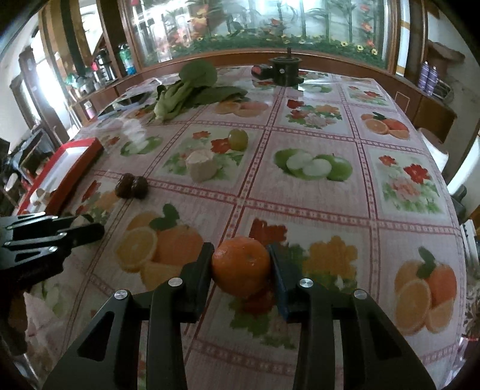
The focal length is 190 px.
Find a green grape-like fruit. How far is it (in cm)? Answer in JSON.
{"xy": [238, 139], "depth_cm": 19.2}
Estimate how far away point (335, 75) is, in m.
0.36
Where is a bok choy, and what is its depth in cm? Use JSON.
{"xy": [183, 93], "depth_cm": 27.9}
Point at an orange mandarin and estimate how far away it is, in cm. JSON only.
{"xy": [241, 265], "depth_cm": 9.1}
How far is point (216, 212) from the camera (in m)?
0.16
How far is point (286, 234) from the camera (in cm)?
13.7
